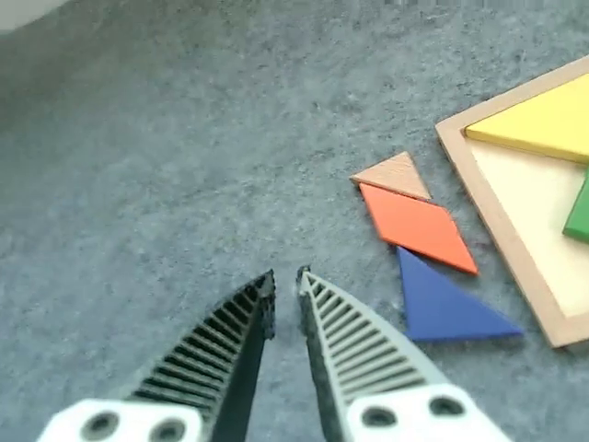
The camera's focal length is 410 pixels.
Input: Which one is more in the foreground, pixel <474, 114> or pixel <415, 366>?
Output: pixel <415, 366>
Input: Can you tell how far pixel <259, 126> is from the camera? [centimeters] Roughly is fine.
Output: approximately 29 centimetres
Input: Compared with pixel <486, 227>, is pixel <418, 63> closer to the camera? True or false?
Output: false
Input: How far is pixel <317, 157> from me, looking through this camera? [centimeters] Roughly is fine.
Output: approximately 26 centimetres
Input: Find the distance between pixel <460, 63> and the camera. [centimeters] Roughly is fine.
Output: approximately 24 centimetres
